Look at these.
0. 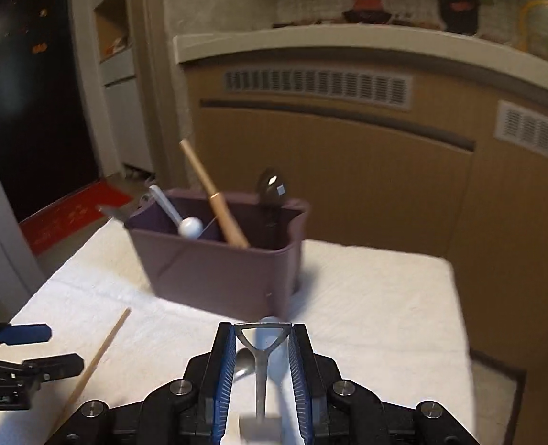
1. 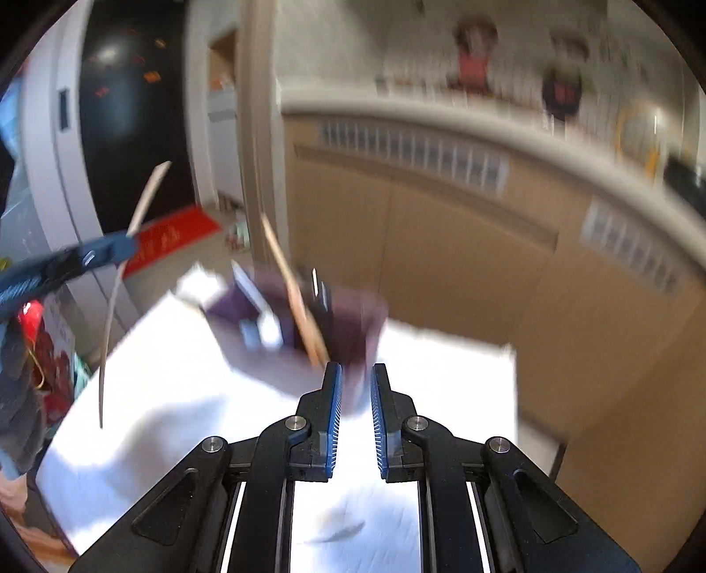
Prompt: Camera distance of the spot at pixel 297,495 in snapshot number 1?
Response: 21.9 centimeters

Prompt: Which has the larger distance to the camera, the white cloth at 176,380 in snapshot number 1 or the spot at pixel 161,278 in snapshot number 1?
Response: the spot at pixel 161,278 in snapshot number 1

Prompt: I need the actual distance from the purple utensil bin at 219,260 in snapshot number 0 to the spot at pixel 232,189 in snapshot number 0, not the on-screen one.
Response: 85.4 centimeters

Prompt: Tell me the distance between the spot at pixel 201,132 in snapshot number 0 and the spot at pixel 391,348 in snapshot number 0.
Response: 100.5 centimeters

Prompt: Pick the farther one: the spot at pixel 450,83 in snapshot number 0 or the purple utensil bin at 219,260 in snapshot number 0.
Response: the spot at pixel 450,83 in snapshot number 0

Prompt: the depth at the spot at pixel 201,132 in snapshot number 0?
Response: 106.1 centimeters

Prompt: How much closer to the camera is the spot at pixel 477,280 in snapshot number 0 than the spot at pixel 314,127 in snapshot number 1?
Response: 15.1 centimeters

